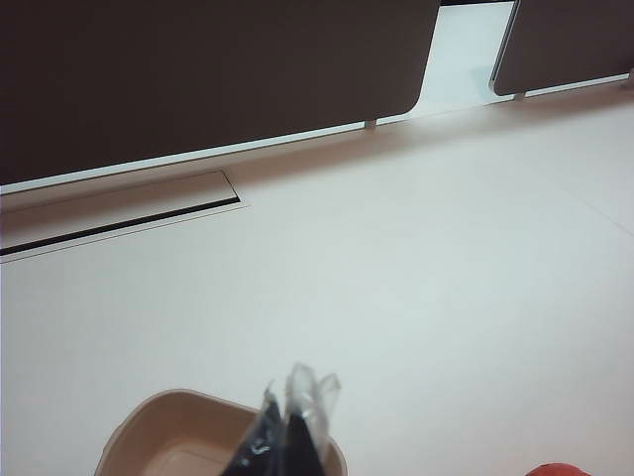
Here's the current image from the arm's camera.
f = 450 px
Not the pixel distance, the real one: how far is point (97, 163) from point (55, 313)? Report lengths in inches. about 10.4 in
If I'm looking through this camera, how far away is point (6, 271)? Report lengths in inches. about 21.6 in
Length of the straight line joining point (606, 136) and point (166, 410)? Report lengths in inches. about 38.4 in
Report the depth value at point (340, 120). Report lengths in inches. about 32.6 in
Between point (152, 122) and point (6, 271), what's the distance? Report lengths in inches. about 10.9 in
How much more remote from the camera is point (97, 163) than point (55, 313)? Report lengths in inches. about 6.7 in
